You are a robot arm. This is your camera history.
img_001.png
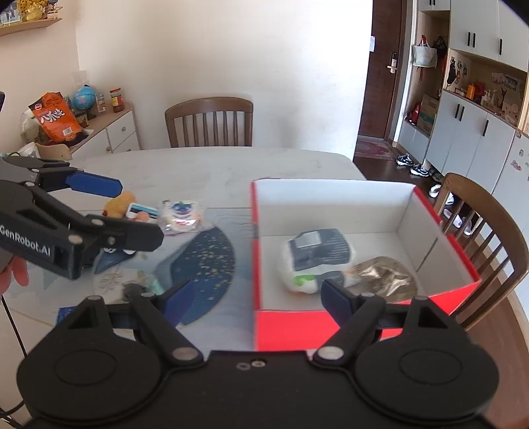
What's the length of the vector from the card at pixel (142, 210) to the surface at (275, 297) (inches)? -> 12.0
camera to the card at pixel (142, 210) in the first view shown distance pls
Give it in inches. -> 17.5
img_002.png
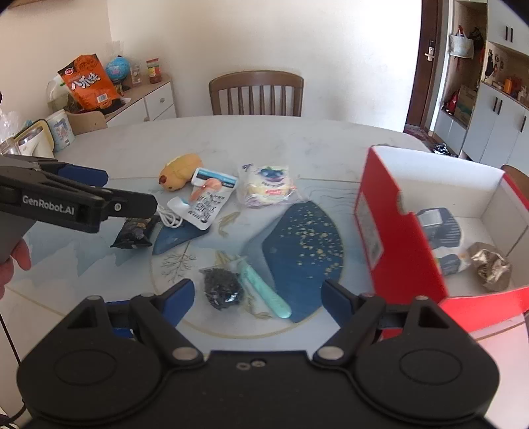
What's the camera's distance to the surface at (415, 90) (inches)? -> 86.6
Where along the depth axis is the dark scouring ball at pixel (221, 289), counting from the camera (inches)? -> 9.1
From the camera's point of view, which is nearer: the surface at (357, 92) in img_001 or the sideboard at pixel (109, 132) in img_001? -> sideboard at pixel (109, 132) in img_001
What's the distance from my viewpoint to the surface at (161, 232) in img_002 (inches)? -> 12.9
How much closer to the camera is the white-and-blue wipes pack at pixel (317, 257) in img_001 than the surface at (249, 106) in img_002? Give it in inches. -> 32.4
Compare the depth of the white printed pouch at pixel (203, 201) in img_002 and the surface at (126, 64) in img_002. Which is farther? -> surface at (126, 64) in img_002
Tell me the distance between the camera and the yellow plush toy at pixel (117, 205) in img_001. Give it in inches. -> 16.8
